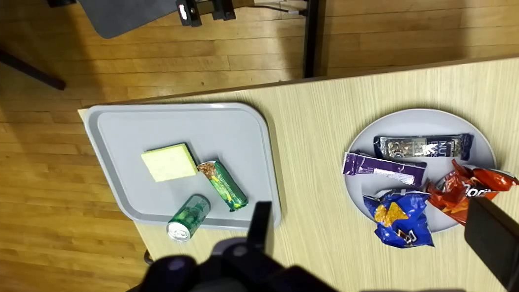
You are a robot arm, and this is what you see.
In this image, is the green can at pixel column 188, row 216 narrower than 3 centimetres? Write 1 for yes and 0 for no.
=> 0
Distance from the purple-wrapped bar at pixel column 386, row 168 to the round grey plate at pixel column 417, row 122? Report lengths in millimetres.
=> Around 94 millimetres, point to point.
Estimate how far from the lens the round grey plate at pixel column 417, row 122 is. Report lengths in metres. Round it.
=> About 0.62 metres from the camera.
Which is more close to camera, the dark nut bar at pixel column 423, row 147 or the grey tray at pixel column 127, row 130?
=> Going with the dark nut bar.
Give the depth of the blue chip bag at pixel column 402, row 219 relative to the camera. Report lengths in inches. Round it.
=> It's roughly 26 inches from the lens.
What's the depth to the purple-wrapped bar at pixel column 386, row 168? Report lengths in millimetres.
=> The purple-wrapped bar at pixel column 386, row 168 sits about 638 millimetres away.
